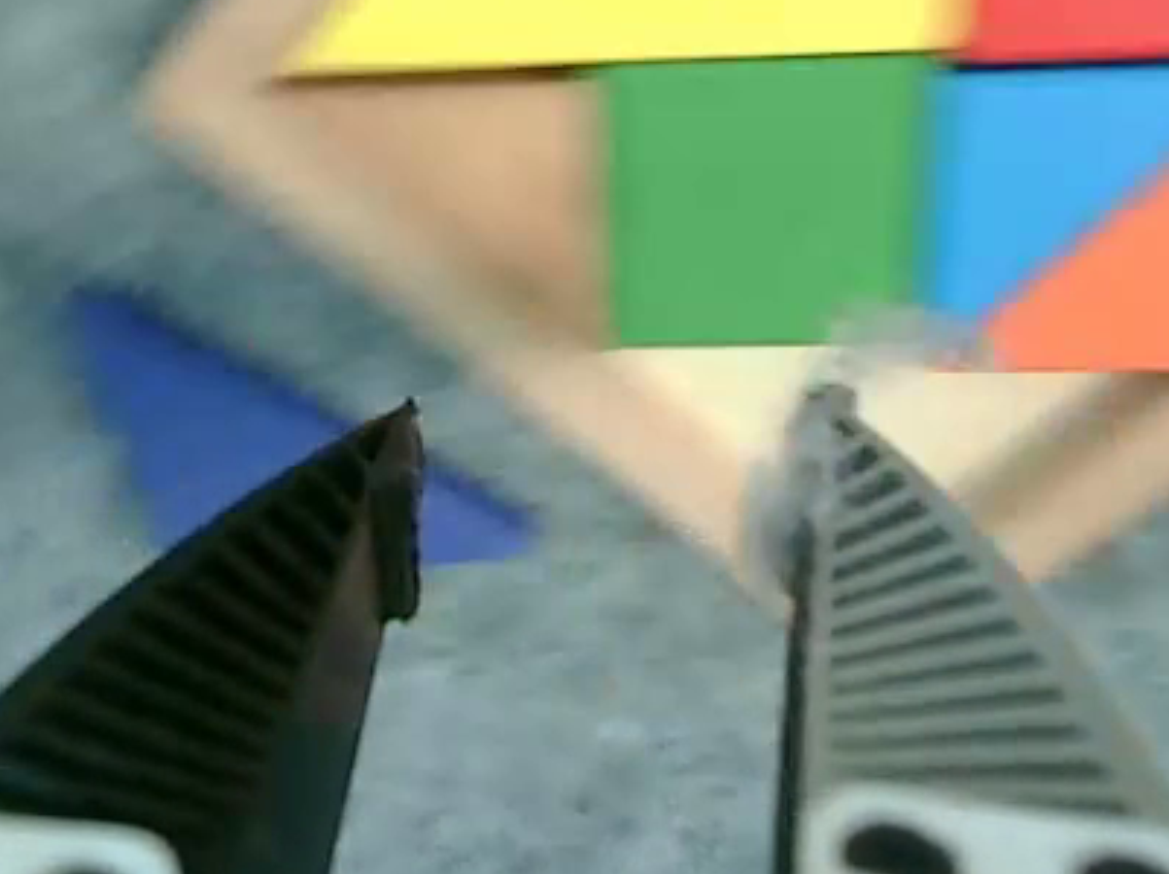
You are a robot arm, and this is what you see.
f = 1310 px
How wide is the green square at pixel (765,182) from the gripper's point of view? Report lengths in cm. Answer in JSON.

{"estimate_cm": 3}

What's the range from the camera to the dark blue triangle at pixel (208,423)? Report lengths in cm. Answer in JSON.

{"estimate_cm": 16}

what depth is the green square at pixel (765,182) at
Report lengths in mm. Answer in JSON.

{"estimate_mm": 144}

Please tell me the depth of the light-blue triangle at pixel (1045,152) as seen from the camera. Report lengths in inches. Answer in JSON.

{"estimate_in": 6}

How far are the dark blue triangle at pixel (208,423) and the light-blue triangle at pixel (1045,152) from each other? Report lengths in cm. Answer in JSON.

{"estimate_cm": 10}

